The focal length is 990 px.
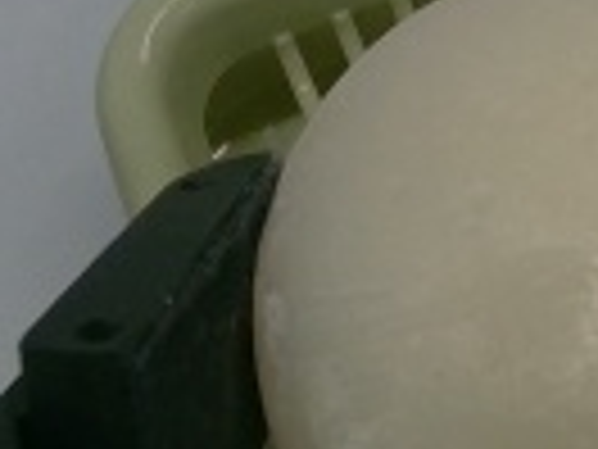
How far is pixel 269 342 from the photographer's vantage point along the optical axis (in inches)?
3.17

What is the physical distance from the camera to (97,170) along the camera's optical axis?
0.16 metres

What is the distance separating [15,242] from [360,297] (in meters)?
0.10

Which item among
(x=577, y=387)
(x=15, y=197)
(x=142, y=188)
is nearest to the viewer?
(x=577, y=387)

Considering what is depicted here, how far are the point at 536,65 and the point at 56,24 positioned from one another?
113 mm

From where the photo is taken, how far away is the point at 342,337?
0.248 ft

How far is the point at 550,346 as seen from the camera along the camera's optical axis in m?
0.07

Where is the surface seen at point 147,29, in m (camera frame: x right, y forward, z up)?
(-0.018, 0.130, 0.025)

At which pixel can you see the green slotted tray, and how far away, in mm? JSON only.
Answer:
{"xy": [233, 47], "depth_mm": 136}

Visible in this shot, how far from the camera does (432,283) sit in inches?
2.87

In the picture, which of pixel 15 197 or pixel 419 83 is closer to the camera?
pixel 419 83

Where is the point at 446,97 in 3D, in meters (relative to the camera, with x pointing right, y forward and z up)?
(0.012, 0.078, 0.010)

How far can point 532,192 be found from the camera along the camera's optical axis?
7.2cm

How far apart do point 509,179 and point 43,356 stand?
0.03 metres

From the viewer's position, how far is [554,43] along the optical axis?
0.253 feet

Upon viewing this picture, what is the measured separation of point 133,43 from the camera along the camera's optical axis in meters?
0.13

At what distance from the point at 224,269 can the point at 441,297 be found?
0.02m

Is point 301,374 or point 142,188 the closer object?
point 301,374
